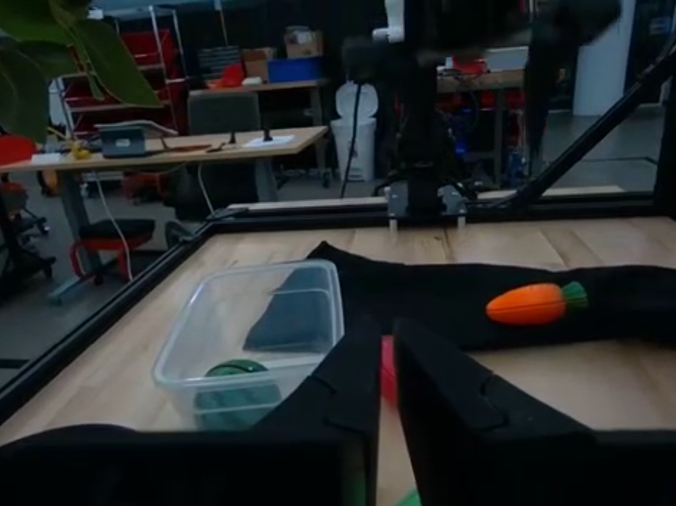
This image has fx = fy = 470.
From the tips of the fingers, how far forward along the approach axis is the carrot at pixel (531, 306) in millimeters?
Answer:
Approximately 305 mm.
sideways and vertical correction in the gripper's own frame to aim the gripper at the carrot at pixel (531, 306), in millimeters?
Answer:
Right 167 mm; down 134 mm.
